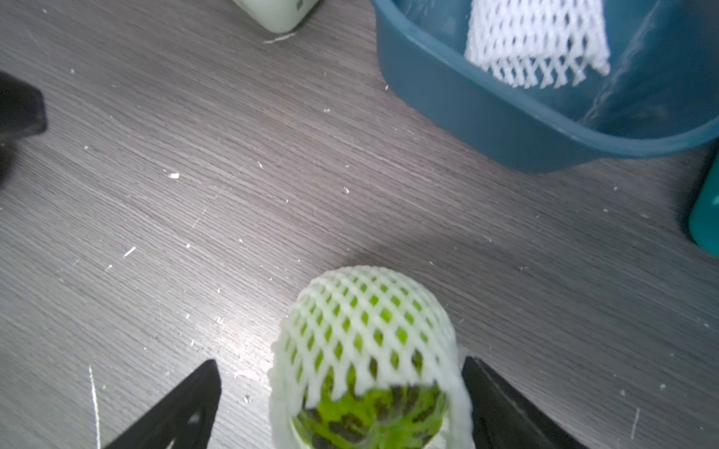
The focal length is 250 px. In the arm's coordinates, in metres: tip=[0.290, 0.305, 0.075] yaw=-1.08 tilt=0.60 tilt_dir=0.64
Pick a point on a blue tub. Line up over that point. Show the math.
Blue tub: pixel (645, 111)
Where the gripper would land: (359, 328)
Gap right in the picture ≈ 0.147 m
Gap up in the picture ≈ 0.109 m
Picture right, in the arm's axes = (cos(yaw), sin(yaw)) = (cos(-1.08), sin(-1.08)) = (0.471, -0.882)
Picture up, in the arm's axes = (-sin(yaw), cos(yaw)) = (0.882, 0.471)
Move = gap right × picture right + gap up × picture up = 0.147 × (0.471, -0.882) + 0.109 × (0.882, 0.471) = (0.165, -0.078) m
Target = tip + move = (0.290, 0.305) + (0.165, -0.078) = (0.455, 0.227) m
Length of the move = √(0.165² + (-0.078)²) = 0.183 m
Lined up before moving (within 0.02 m)? 0.183 ≥ 0.02, so no
